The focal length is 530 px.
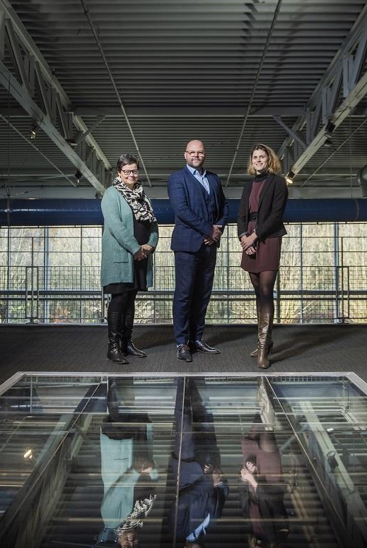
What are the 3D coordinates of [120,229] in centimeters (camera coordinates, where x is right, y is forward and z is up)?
(-39, 328, 28)

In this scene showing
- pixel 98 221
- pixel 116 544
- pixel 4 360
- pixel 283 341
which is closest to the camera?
pixel 116 544

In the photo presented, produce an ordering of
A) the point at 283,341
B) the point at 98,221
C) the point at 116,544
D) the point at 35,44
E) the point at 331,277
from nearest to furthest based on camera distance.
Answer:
the point at 116,544, the point at 283,341, the point at 35,44, the point at 98,221, the point at 331,277

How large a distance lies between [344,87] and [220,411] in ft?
13.4

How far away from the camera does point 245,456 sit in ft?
5.26

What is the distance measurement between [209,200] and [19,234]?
1307 centimetres

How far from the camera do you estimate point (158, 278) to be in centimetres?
1310

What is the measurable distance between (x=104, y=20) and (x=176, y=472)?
169 inches

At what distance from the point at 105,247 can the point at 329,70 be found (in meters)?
3.79

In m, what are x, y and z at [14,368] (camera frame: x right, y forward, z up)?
(-1.00, 3.13, -0.56)

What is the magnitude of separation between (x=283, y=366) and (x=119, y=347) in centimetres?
104

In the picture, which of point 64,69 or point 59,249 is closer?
point 64,69

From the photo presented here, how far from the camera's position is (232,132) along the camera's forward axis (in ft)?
27.4

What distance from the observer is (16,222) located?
24.6 ft

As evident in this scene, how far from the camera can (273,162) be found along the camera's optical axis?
324 centimetres

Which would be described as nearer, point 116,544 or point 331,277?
point 116,544

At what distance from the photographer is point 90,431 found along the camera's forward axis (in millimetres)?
1866

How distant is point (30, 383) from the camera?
2723 millimetres

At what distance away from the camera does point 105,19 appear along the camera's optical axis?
4.65m

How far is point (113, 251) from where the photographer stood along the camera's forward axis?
332cm

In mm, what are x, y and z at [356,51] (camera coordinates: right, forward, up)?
(1585, 4809, 2035)

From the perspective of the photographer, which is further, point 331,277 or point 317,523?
point 331,277

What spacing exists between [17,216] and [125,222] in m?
4.55
